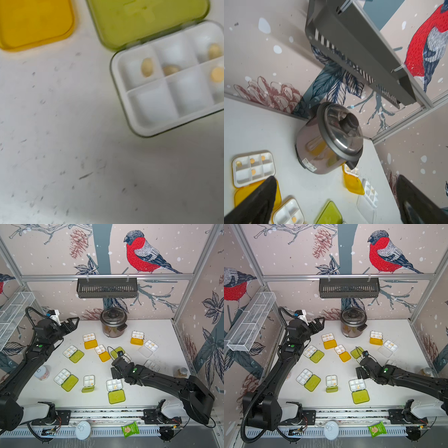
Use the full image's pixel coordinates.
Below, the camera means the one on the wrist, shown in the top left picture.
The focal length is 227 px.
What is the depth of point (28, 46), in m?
0.19
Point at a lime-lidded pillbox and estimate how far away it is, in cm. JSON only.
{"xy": [163, 39], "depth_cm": 19.1}
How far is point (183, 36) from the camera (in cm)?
19.2
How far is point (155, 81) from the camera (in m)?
0.18
